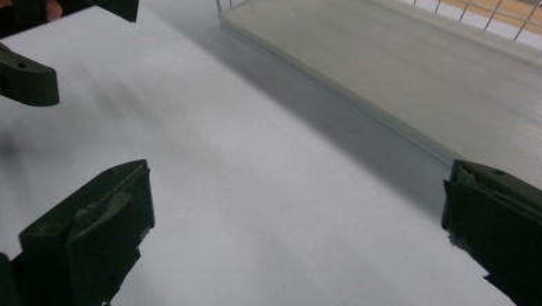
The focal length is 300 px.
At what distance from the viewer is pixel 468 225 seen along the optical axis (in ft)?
0.261

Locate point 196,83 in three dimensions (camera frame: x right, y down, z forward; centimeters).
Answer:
(-7.4, -7.0, 29.6)

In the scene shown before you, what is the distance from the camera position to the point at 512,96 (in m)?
0.234

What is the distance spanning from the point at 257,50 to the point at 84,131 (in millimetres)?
186

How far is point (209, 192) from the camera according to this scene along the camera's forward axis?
21.9cm

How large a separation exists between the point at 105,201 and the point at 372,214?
0.557 feet

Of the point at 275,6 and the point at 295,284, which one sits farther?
the point at 275,6

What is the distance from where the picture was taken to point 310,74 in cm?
28.1

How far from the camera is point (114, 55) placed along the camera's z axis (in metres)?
0.334

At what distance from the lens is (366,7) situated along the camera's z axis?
12.93 inches

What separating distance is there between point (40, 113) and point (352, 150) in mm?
293

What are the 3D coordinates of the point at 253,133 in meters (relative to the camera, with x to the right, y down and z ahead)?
(-0.014, -0.016, 0.250)

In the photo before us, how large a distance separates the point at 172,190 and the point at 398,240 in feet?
0.523

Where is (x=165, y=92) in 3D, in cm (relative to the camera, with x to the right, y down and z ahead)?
(-10.2, -5.9, 29.0)

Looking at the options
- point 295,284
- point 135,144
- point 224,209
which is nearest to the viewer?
point 295,284

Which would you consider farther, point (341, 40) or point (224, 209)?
point (341, 40)

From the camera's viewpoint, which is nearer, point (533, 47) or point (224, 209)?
point (224, 209)

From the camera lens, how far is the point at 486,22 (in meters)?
0.307

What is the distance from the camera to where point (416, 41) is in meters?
0.286

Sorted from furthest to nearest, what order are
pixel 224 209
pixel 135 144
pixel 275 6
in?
pixel 275 6, pixel 135 144, pixel 224 209

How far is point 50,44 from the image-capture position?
356 millimetres

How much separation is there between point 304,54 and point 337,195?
0.149 meters

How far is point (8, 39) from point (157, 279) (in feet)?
1.267
